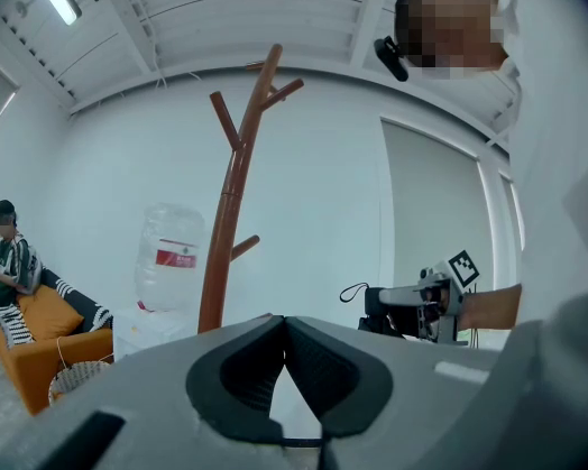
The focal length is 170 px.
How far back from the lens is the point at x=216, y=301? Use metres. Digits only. 0.199
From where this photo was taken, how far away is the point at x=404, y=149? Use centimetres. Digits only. 117.5
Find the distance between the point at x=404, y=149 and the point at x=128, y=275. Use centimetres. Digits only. 218.9
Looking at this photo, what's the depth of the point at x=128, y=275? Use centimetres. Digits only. 76.9
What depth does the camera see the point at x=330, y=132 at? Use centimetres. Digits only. 107.6
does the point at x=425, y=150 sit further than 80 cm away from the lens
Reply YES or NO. YES
